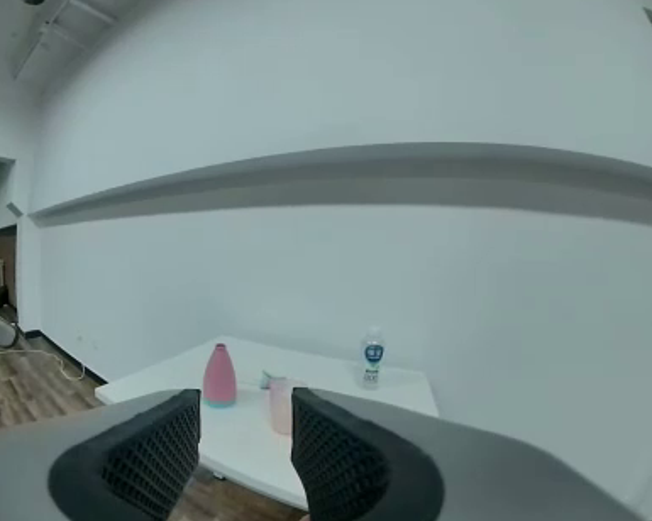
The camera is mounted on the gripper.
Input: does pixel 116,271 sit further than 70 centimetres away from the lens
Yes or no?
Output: yes
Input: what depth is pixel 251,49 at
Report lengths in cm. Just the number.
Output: 92.5
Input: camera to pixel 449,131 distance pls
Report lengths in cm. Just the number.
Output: 76.8
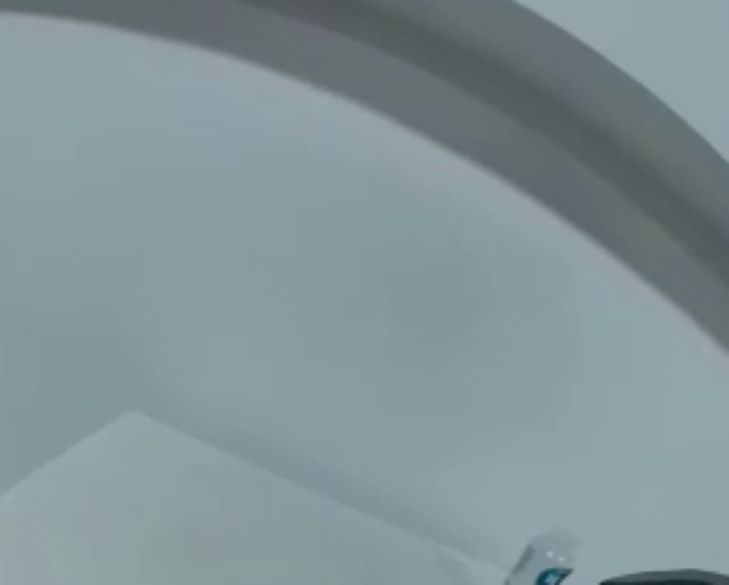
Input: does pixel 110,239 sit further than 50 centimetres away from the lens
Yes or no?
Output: yes
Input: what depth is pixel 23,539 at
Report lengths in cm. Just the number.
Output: 25.3
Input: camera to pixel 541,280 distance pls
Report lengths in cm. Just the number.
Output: 66.0
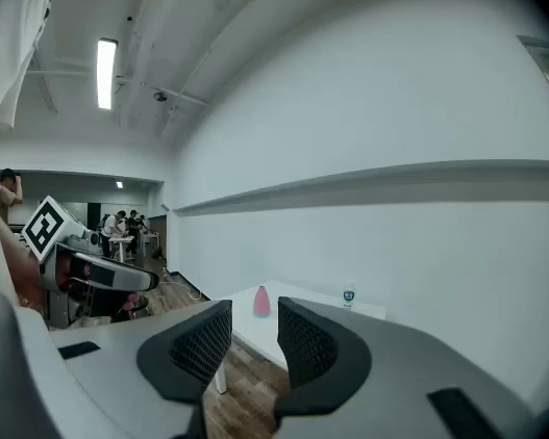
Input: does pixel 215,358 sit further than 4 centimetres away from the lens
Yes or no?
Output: yes
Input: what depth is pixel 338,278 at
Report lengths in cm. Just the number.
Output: 96.0
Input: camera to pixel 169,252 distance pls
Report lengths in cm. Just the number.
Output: 311.0
